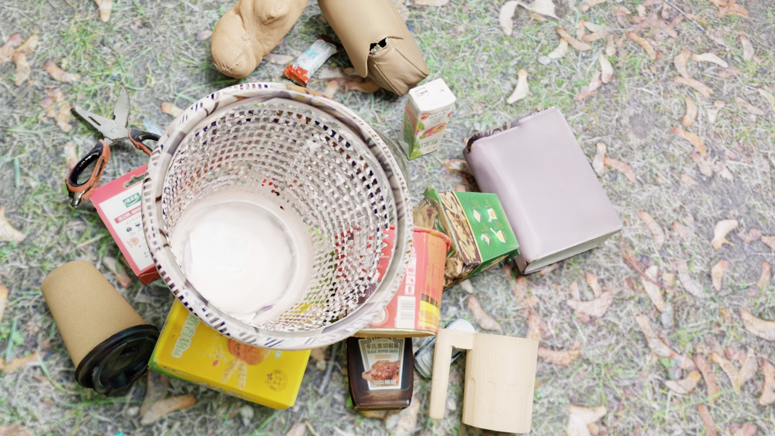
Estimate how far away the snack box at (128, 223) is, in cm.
69.8
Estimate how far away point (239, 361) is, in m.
0.605
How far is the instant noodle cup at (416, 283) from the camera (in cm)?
62.0
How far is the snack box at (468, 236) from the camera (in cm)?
72.1
